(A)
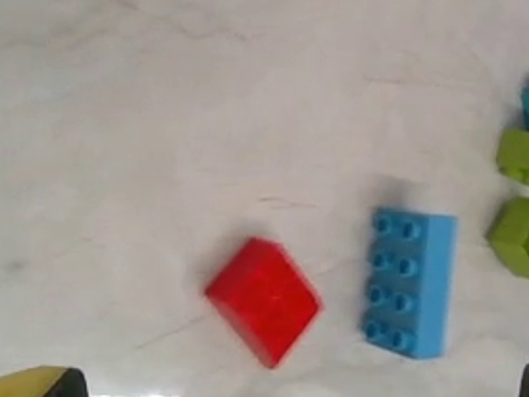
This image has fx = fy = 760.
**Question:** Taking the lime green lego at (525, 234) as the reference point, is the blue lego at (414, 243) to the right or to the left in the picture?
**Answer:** left

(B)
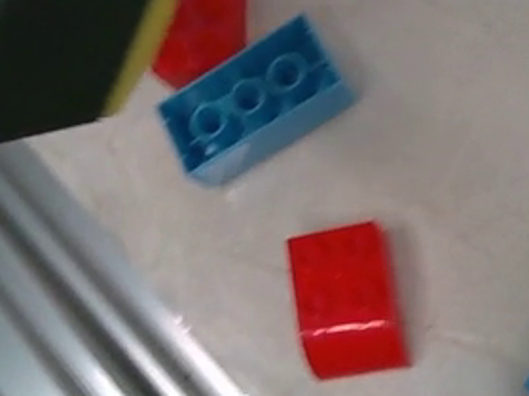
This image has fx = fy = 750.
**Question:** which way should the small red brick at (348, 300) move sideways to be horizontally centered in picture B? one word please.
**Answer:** left

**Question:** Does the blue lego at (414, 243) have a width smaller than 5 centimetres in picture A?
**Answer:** yes

